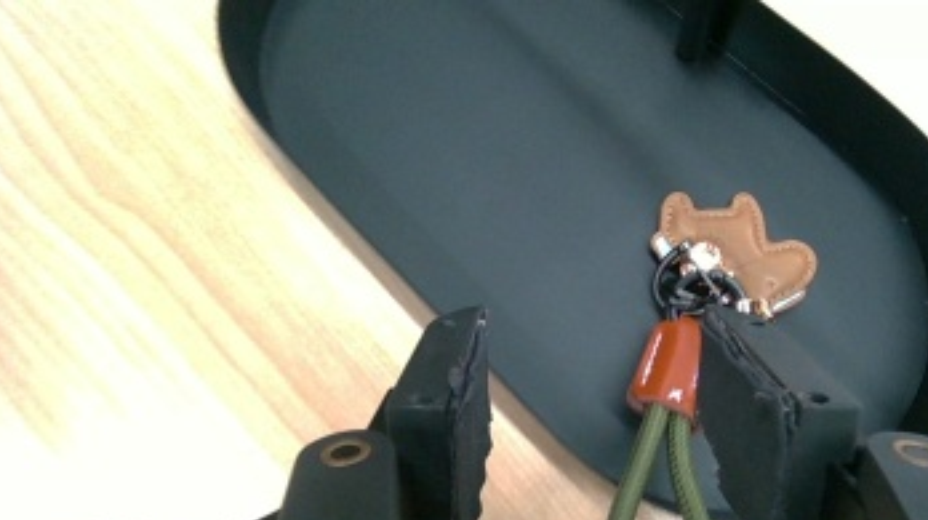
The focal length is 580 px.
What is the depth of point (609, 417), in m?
0.195
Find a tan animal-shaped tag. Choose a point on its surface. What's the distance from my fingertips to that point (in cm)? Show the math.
Where the fingertips would meet: pixel (591, 353), depth ≈ 11.2 cm
Tan animal-shaped tag: pixel (772, 268), depth ≈ 20.3 cm
Ahead = object depth - fingertip depth = 20.3 - 11.2 = 9.1 cm
Right of the fingertips ≈ 7.1 cm
Down from the fingertips ≈ -2.5 cm
Distance = √(ahead² + right² + down²) = √(9.1² + 7.1² + (-2.5)²) = 11.8 cm
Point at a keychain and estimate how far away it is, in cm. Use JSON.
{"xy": [724, 268], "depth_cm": 20.3}
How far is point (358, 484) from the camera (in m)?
0.063
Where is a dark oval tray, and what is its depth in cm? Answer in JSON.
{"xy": [497, 126], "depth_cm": 22.4}
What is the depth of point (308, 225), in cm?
21.8
